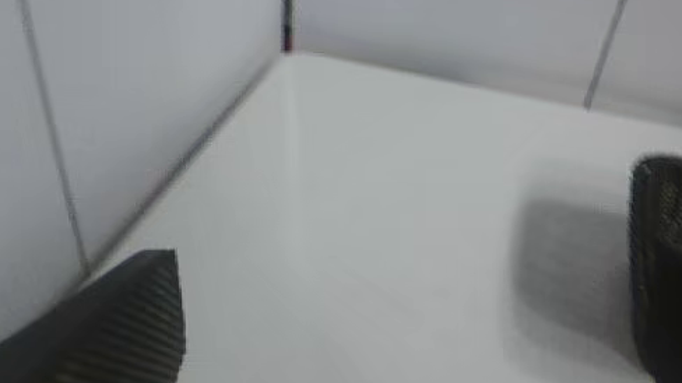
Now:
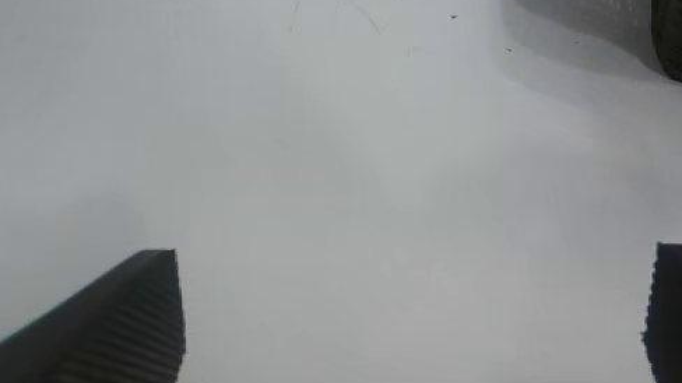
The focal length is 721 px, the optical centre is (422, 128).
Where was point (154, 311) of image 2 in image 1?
on the gripper
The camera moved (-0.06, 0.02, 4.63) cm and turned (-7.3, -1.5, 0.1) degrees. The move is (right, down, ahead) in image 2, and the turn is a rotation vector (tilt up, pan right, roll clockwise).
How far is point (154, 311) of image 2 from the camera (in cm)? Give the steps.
In image 1: it moves with the camera, so can't triangulate
Depth ≈ 11.0 cm
